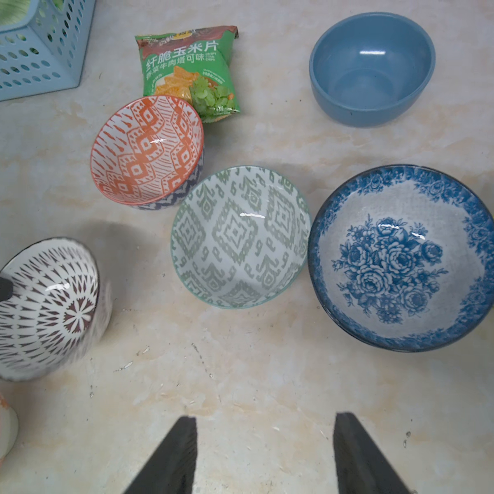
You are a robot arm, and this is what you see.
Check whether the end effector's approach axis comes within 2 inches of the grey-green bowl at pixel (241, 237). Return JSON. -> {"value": true}
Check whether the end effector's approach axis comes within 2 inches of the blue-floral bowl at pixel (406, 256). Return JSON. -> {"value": false}
